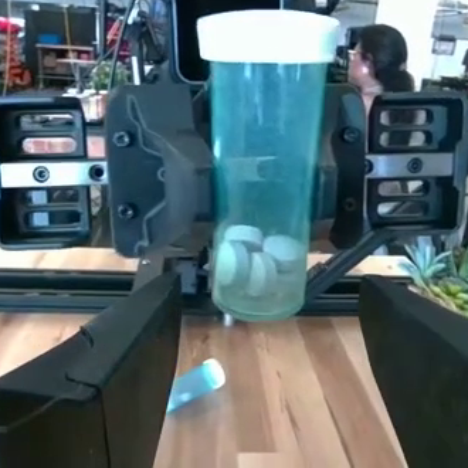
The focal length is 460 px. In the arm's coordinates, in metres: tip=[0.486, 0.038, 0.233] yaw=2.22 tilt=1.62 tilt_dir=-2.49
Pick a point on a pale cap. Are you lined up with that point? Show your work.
Pale cap: pixel (267, 37)
Where the gripper would land, going straight down: (279, 296)
Error right in the picture ≈ -0.007 m
Error up in the picture ≈ -0.010 m, ignoring height (the point only appears above the landing spot because of the viewpoint)
Picture right, in the arm's axes = (cos(yaw), sin(yaw)) = (cos(2.22), sin(2.22)) = (-0.605, 0.797)
Picture up, in the arm's axes = (-sin(yaw), cos(yaw)) = (-0.797, -0.605)
Move = error right · picture right + error up · picture up = -0.007 · (-0.605, 0.797) + (-0.010) · (-0.797, -0.605) = (0.012, 0.000) m
New position = tip + move = (0.486, 0.038) + (0.012, 0.000) = (0.498, 0.038) m
Distance to move = √(0.012² + 0.000²) = 0.012 m
Lined up (within 0.02 m)? 0.012 < 0.02, so yes
